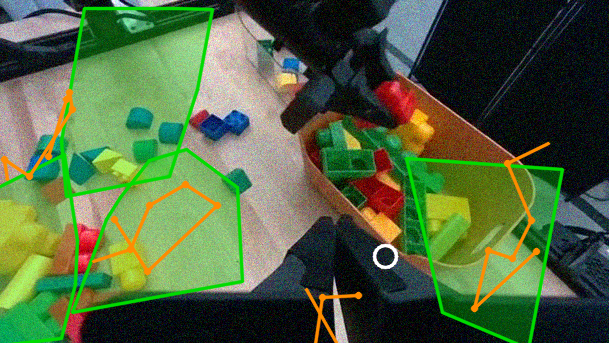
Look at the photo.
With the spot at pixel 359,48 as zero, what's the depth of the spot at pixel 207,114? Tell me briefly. The spot at pixel 207,114 is farther by 8.9 inches.
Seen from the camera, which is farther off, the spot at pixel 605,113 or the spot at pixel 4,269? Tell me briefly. The spot at pixel 605,113 is the more distant one.
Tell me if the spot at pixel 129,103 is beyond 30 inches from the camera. No
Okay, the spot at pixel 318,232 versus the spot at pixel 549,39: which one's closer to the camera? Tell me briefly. The spot at pixel 318,232 sits closer.
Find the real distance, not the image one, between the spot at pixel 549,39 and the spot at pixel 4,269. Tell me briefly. Estimated: 61.7 inches.
